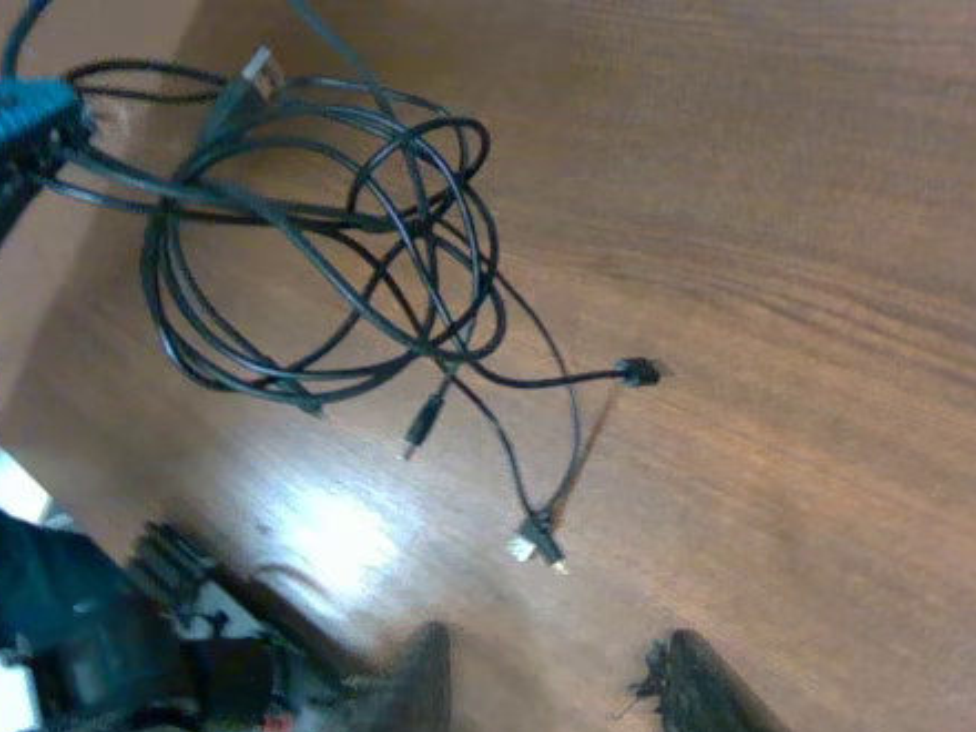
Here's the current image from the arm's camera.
How far ahead of your fingertips is the small black plug at (x=637, y=367), counting only the way the gripper faces? Measure in meters.
0.341 metres.
Which direction, left or right, aligns the end effector with the small black plug at (x=637, y=367)?
right
